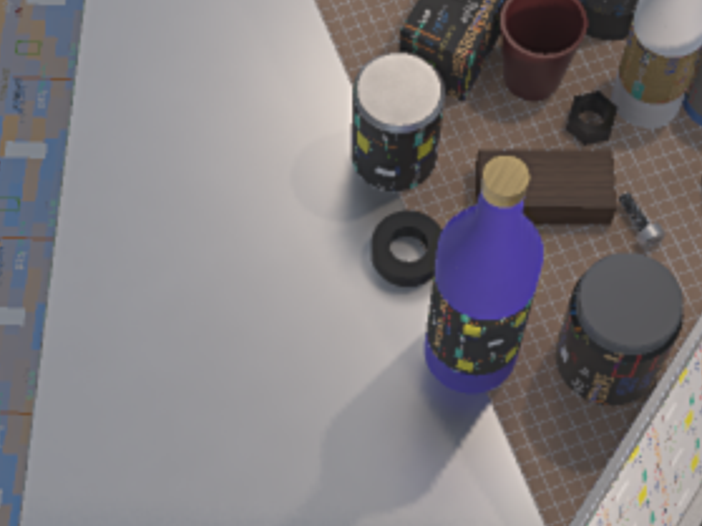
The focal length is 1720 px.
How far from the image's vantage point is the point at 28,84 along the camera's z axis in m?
2.274

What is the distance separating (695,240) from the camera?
144.6cm

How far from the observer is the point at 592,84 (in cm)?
150.9

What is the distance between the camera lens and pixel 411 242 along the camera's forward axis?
56.79 inches

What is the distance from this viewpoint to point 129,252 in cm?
143.5

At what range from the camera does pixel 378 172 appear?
56.34 inches

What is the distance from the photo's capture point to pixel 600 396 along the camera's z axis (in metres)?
1.361

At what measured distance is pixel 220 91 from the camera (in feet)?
4.927

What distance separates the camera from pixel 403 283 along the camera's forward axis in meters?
1.417
